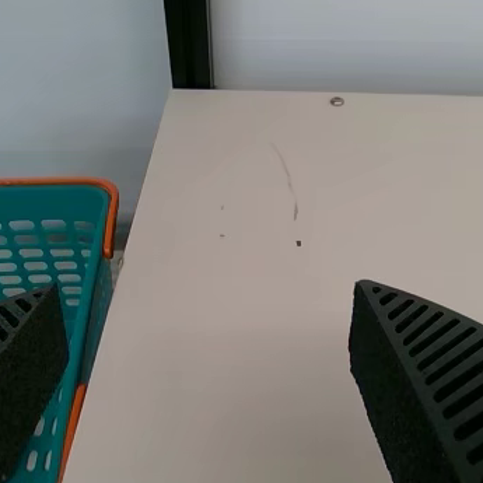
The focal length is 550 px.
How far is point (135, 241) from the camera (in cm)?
41.5
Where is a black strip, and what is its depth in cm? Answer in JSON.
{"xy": [193, 65], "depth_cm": 54.8}
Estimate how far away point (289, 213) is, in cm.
43.3
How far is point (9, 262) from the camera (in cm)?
59.1
